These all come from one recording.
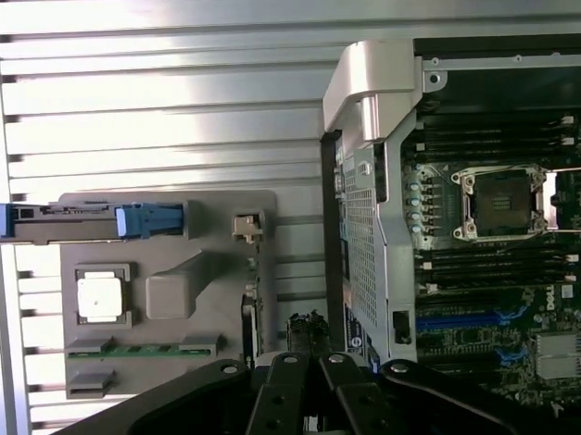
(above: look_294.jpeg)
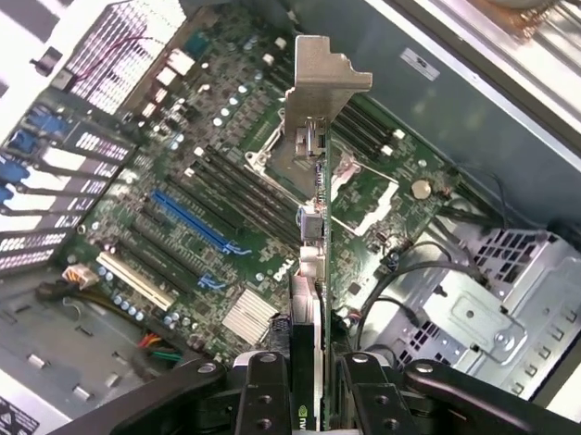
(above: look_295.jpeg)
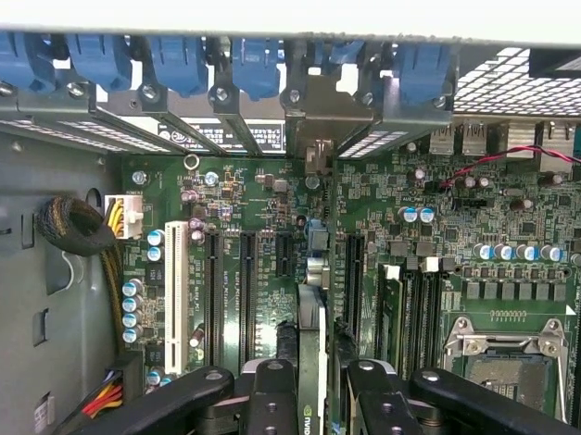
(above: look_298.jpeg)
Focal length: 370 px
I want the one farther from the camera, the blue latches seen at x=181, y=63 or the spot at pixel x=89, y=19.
The blue latches seen at x=181, y=63
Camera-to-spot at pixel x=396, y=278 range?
About 7.7 in
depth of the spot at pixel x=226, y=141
About 6.5 in
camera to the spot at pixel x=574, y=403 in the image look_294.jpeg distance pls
About 14.7 in
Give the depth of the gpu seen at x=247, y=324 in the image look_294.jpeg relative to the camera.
About 11.7 in
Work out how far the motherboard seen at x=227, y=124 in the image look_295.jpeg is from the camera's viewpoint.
About 14.6 in
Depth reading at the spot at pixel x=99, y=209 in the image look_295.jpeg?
About 14.6 in
